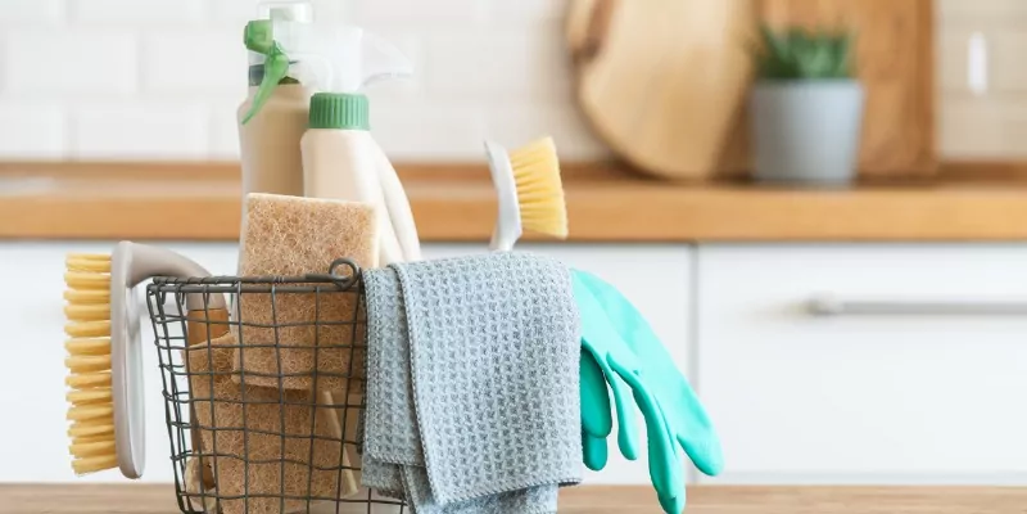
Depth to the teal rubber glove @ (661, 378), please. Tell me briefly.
The distance between the lens and the teal rubber glove @ (661, 378) is 1.41 metres.
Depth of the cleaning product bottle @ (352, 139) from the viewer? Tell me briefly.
The cleaning product bottle @ (352, 139) lies at roughly 1.36 metres from the camera.
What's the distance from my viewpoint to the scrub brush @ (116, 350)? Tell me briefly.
The estimated depth of the scrub brush @ (116, 350) from the camera is 1.33 metres.
